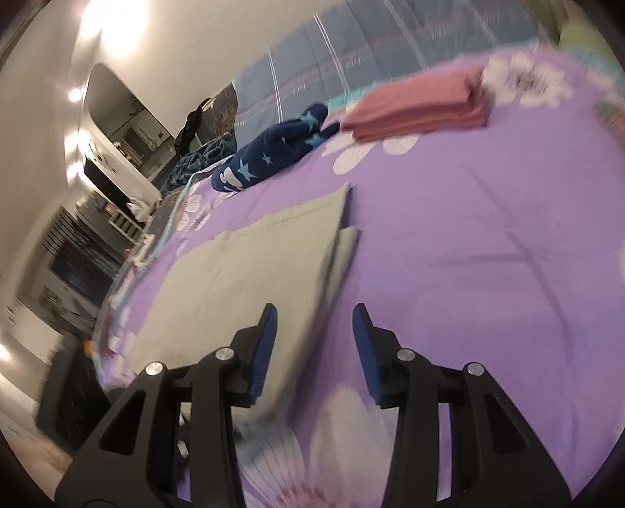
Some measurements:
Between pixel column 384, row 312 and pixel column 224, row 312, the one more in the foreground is pixel column 384, row 312.
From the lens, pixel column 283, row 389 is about 17 cm away.
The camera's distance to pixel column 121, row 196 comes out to 310 cm.
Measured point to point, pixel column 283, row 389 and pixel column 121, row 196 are 453 cm apart.
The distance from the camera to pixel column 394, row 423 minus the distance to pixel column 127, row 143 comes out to -265 cm.
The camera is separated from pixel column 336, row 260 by 21 cm.
